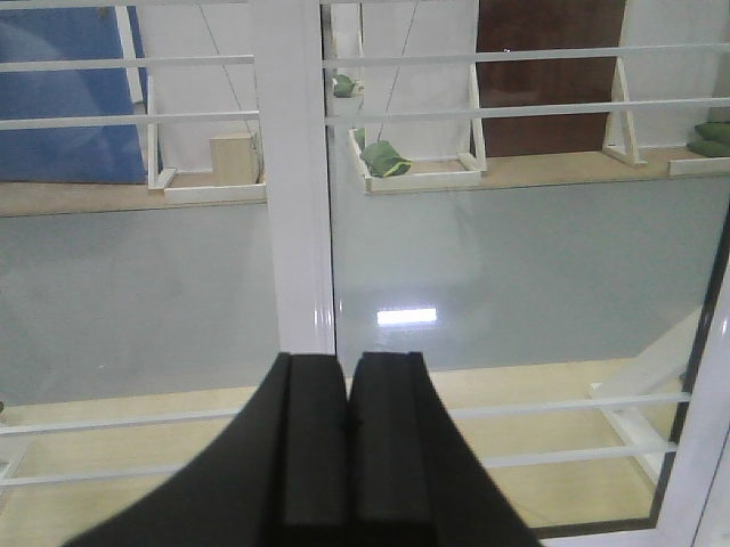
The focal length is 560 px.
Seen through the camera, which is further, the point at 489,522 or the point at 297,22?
the point at 297,22

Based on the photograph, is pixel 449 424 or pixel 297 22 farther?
pixel 297 22

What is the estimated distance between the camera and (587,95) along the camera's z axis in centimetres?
70.3

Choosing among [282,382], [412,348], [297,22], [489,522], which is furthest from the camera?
[412,348]

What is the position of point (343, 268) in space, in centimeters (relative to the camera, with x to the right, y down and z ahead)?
(-1.0, 2.9, 78.0)

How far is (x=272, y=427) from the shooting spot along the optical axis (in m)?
0.088

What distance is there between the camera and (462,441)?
0.090 metres

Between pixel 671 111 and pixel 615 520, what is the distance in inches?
29.57

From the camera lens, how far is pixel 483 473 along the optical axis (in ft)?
0.274

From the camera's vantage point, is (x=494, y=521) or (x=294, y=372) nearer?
(x=494, y=521)

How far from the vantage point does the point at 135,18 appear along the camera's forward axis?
0.641 meters

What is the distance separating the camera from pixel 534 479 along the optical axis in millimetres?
995

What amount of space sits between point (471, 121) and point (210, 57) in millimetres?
322

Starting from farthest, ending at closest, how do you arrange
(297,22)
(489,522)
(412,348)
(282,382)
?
(412,348) → (297,22) → (282,382) → (489,522)

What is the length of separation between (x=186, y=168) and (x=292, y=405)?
66.3cm

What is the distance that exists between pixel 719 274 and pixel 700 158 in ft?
0.638

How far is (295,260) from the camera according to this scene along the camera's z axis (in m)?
0.740

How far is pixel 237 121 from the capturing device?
0.693m

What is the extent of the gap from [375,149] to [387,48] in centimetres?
12.1

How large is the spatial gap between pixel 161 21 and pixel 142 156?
0.162 m

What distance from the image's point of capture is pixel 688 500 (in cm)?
100.1

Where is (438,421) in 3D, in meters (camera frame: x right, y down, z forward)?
(0.014, 0.028, 0.090)

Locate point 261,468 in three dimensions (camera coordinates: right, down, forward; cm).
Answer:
(-1.2, 3.0, 7.7)
